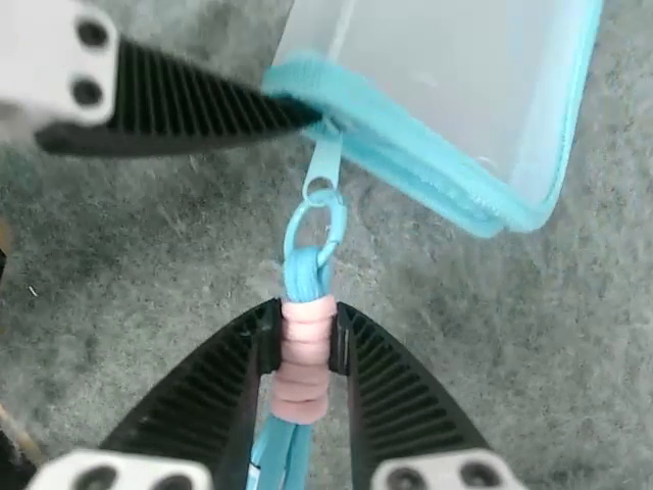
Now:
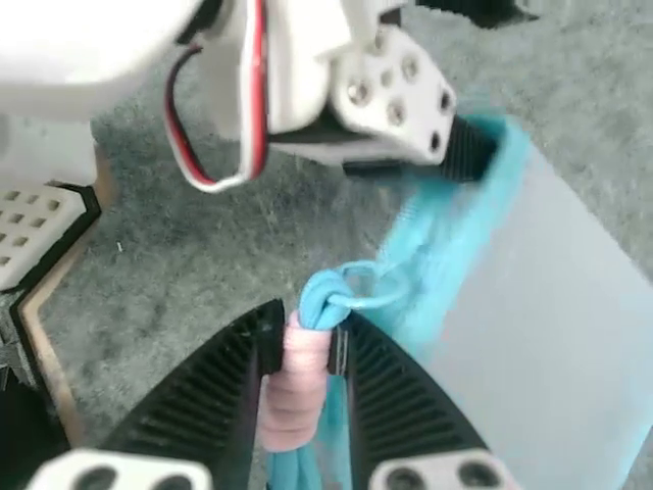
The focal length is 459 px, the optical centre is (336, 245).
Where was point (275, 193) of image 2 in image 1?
[178, 200]
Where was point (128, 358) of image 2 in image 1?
[75, 396]
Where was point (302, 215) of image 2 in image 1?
[212, 216]
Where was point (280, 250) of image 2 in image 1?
[198, 257]
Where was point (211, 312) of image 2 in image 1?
[144, 334]
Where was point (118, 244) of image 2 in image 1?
[31, 288]
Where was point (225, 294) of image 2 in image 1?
[153, 313]
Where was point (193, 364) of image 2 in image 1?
on the gripper
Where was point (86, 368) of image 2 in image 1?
[36, 413]
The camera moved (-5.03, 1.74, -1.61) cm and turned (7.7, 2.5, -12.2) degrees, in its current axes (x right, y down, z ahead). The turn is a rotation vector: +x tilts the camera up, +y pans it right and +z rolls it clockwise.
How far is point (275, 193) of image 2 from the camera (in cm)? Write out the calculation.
Same point in image 1: (178, 200)
Lens distortion: small
Corrected for the turn = (178, 200) rotated by (-7.7, -2.5, 12.2) degrees = (164, 226)
Parallax in x = 164 − 275 = -111 px
Pixels from centre = 164 − 336 = -172 px
Depth = (focal length × move right − pixels from centre × move ahead) / parallax = (459 × (-5.03) − (-172) × (-1.61)) / (-111) = (-2308.77 − 276.92) / (-111) = -2585.69 / (-111) = 23.3 cm
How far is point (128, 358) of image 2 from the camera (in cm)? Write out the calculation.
Same point in image 1: (75, 396)
Lens distortion: small
Corrected for the turn = (75, 396) rotated by (-7.7, -2.5, 12.2) degrees = (-1, 406)
Parallax in x = -1 − 128 = -129 px
Pixels from centre = -1 − 336 = -337 px
Depth = (focal length × move right − pixels from centre × move ahead) / parallax = (459 × (-5.03) − (-337) × (-1.61)) / (-129) = (-2308.77 − 542.57) / (-129) = -2851.34 / (-129) = 22.1 cm
